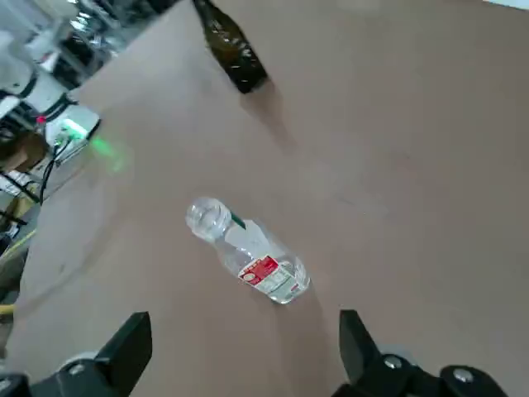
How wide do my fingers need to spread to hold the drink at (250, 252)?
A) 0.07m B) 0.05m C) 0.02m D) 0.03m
A)
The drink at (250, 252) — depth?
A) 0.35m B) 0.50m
A)
